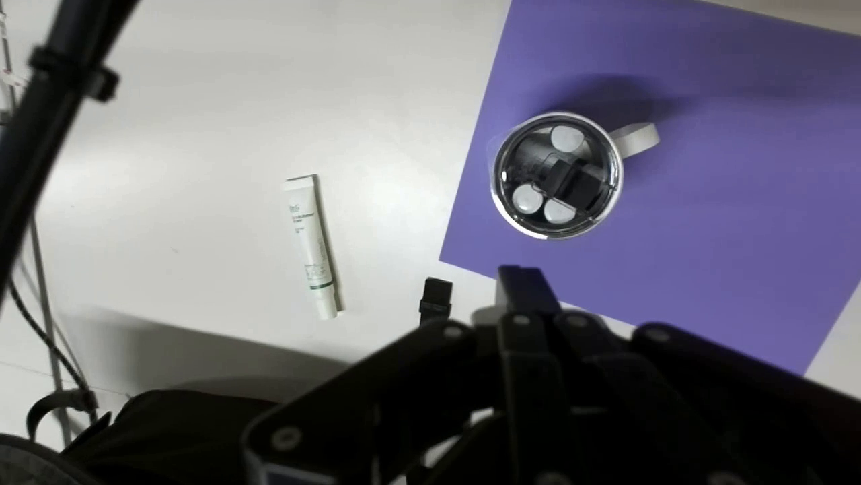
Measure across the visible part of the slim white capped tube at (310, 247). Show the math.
Real size ≈ 14.3 cm
Edge pixels: (297, 179), (324, 319)
Size in the image = √((324 − 297)² + (319 − 179)²) = 143 px
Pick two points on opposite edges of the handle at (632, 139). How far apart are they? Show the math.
Real size ≈ 2.9 cm
Edge pixels: (617, 145), (657, 130)
Size in the image = √((657 − 617)² + (145 − 130)²) = 43 px
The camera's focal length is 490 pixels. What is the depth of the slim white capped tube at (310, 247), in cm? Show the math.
Depth = focal length × real size ÷ size in the image = 490 × 14.3 ÷ 143 = 49.0 cm
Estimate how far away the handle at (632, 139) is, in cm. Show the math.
Depth = focal length × real size ÷ size in the image = 490 × 2.9 ÷ 43 = 33.0 cm
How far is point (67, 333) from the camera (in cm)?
61.8
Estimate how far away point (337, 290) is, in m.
0.511
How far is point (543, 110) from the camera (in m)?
0.415
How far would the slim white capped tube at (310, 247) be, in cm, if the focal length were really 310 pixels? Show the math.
Depth = focal length × real size ÷ size in the image = 310 × 14.3 ÷ 143 = 31.0 cm
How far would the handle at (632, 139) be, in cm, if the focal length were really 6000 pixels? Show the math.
Depth = focal length × real size ÷ size in the image = 6000 × 2.9 ÷ 43 = 404.7 cm
